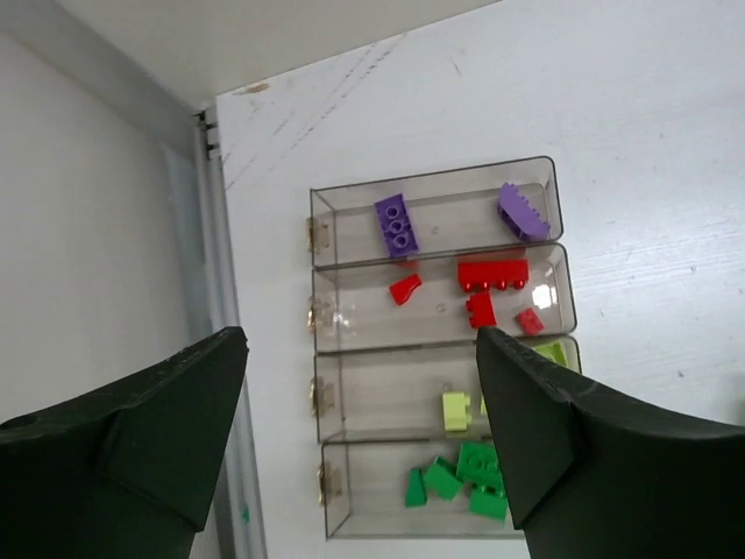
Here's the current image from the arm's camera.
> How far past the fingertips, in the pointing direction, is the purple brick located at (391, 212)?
275 mm.
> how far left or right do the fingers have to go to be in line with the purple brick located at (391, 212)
23 mm to the right.
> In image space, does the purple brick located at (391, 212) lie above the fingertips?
Yes.
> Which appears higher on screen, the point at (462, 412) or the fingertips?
The fingertips.
